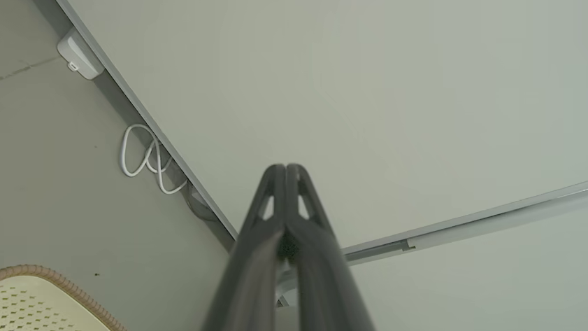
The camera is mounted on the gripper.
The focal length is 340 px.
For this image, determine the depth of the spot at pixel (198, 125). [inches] 30.3 inches
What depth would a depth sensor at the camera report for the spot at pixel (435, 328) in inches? 43.2 inches
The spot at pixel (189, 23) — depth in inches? 25.5 inches
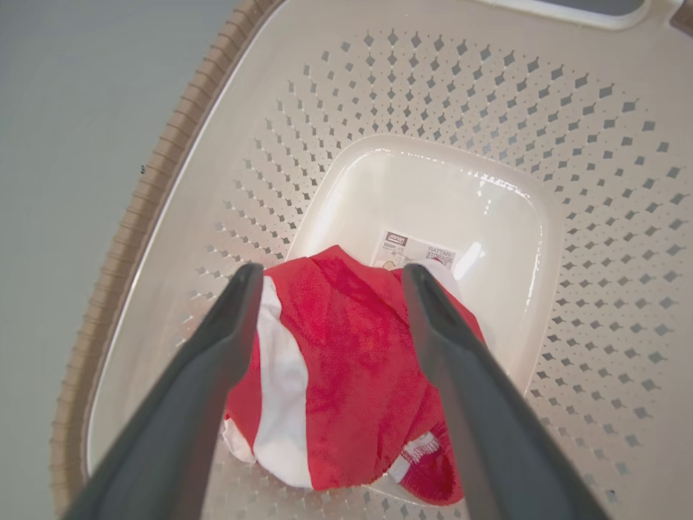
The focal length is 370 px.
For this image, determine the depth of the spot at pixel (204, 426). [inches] 2.7 inches
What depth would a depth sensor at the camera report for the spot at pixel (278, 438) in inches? 7.4 inches
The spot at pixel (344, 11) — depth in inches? 7.2 inches
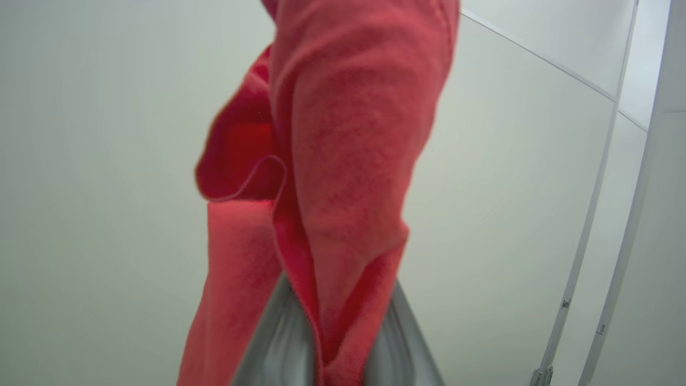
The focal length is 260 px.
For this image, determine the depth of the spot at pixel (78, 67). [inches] 17.8 inches
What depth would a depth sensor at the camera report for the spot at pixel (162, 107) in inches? 20.0 inches
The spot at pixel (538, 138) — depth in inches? 31.3 inches
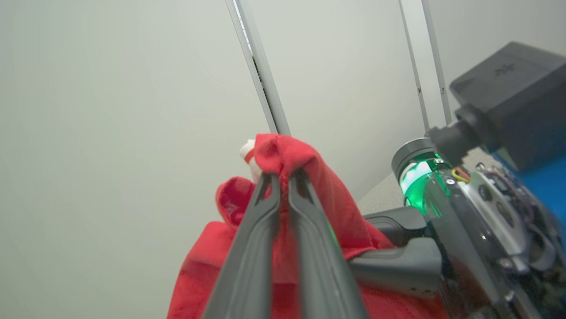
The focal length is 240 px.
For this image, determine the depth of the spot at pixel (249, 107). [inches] 29.0 inches
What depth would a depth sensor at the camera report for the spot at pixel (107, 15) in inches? 20.1 inches
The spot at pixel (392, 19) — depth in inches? 46.8 inches
